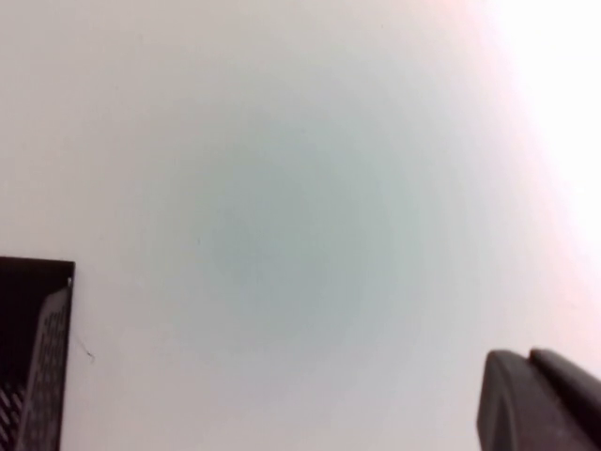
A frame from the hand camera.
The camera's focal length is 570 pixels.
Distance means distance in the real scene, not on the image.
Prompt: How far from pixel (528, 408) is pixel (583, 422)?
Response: 0.008 m

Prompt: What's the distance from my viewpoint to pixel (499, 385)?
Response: 0.102 m

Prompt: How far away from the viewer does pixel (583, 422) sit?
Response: 0.087 m

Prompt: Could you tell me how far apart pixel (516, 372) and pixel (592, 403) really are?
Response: 0.013 m

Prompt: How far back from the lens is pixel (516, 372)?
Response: 0.100 m

